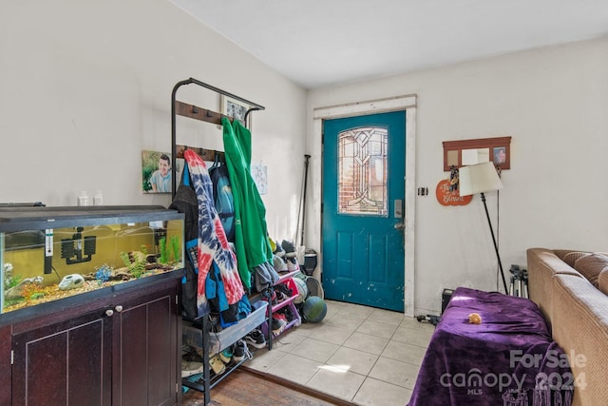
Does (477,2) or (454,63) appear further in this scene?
(454,63)

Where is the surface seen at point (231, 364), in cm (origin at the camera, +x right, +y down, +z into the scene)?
(-54, 120, 235)

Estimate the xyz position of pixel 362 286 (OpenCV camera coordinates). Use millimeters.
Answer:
(698, 998, 3783)

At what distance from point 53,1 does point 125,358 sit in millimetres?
1853

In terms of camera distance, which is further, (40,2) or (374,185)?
(374,185)

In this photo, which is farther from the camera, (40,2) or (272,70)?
(272,70)

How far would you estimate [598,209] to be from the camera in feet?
8.98

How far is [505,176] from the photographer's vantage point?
304 centimetres

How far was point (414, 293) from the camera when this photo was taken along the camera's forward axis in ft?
11.4

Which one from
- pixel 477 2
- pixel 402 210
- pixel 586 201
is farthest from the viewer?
pixel 402 210

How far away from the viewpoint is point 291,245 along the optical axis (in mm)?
3309

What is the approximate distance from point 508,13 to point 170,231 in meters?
2.87

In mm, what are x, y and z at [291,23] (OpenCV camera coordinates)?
(-102, -1426, 2516)

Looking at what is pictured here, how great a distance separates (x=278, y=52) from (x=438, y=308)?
10.1ft

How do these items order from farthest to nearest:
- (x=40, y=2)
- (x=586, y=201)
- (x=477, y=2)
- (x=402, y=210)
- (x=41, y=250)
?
(x=402, y=210), (x=586, y=201), (x=477, y=2), (x=40, y=2), (x=41, y=250)

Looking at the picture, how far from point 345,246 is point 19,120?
3150 mm

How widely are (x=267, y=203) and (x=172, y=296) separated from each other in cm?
167

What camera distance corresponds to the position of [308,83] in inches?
151

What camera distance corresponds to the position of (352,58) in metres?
3.15

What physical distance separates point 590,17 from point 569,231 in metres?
1.73

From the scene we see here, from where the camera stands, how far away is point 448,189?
327 cm

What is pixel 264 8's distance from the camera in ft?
7.60

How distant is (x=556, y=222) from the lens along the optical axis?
287 centimetres
